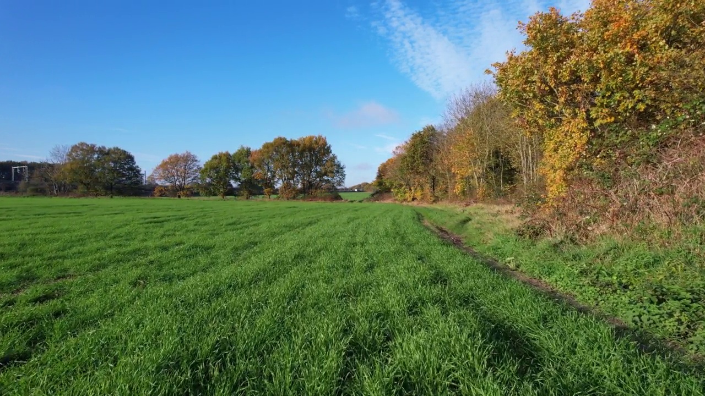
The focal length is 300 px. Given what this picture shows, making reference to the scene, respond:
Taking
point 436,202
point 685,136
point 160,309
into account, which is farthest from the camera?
point 436,202

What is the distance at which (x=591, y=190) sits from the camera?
9.16 metres

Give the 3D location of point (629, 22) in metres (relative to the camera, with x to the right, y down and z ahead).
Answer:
(8.76, -5.54, 9.53)

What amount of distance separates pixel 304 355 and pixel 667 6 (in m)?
13.5

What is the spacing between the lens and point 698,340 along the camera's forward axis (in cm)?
368

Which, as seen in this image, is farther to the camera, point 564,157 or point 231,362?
point 564,157

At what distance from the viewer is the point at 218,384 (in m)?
2.62

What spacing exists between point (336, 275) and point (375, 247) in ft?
10.5

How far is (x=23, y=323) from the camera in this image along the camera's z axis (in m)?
4.03

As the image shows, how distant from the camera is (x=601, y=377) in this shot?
8.93 ft

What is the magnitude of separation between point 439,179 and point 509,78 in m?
36.8

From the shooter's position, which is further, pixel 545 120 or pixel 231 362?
pixel 545 120

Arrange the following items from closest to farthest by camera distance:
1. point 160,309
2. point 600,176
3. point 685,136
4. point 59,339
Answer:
point 59,339
point 160,309
point 685,136
point 600,176

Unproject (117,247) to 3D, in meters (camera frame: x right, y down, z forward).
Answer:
(-7.50, 1.57, 9.63)

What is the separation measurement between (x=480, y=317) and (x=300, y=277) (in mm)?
3427

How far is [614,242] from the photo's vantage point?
6.87 meters

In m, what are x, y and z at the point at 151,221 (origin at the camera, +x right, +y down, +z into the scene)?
(-11.33, 1.32, 16.98)

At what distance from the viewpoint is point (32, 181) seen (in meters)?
70.1

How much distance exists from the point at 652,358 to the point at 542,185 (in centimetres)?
1783

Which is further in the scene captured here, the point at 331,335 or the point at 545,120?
the point at 545,120

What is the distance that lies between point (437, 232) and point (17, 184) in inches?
4098

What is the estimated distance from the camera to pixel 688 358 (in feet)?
11.1

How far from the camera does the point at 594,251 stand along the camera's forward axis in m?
6.98
